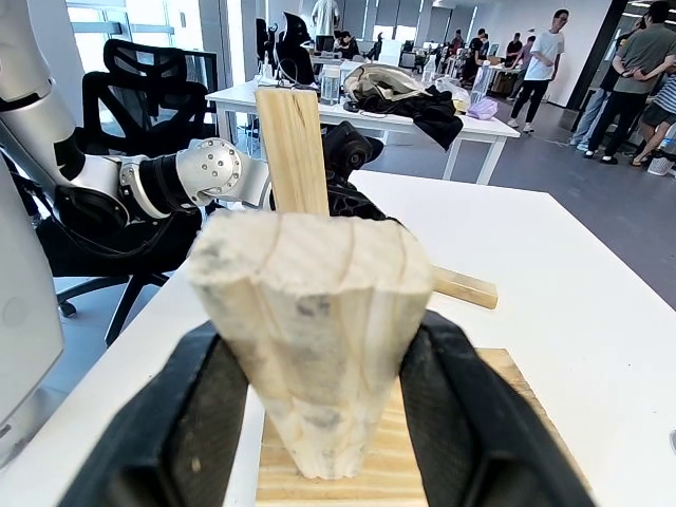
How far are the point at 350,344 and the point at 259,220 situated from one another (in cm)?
3.5

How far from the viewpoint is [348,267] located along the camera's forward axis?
66 millimetres

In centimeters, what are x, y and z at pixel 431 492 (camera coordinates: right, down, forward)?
(2.2, 4.6, 7.0)

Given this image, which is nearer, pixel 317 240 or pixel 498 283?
pixel 317 240

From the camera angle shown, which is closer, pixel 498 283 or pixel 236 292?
pixel 236 292

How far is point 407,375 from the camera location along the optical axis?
3.20 inches

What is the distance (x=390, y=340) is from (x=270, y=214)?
0.040m

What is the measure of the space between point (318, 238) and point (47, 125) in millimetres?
359

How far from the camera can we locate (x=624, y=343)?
0.338 metres

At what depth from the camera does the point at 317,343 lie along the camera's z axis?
7.1 cm

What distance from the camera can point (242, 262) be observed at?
0.065 m

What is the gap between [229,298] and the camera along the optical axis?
0.213ft

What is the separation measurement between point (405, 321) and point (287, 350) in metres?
0.027

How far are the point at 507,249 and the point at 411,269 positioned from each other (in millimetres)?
486

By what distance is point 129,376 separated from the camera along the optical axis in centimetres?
28.6

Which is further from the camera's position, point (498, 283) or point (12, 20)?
point (498, 283)

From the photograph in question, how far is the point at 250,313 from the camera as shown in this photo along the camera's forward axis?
6.7 cm

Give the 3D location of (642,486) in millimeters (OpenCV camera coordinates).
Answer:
(229, 150, 228)

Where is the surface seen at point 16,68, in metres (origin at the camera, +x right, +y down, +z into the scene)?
(-0.252, -0.172, 0.247)

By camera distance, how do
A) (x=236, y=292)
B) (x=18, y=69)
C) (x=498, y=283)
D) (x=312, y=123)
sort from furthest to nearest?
(x=498, y=283) → (x=18, y=69) → (x=312, y=123) → (x=236, y=292)

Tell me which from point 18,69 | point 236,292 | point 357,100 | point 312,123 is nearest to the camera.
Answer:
point 236,292

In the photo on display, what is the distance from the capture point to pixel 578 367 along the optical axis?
314 millimetres

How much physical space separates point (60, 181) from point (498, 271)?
514 millimetres
